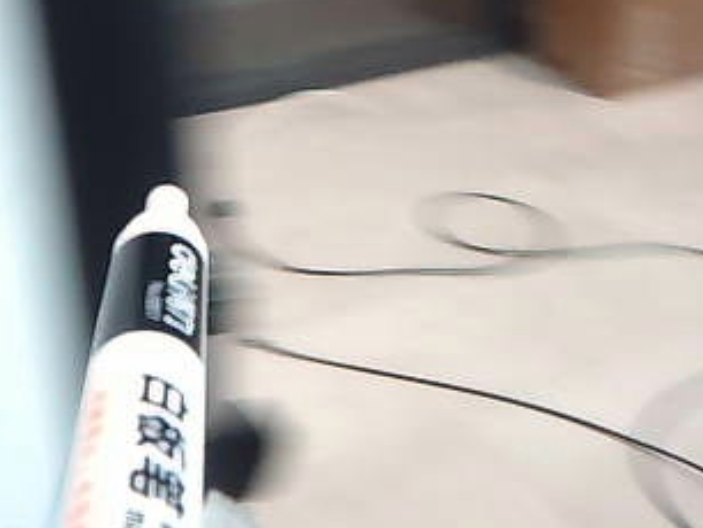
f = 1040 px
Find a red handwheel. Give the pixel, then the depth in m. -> Not in frame.
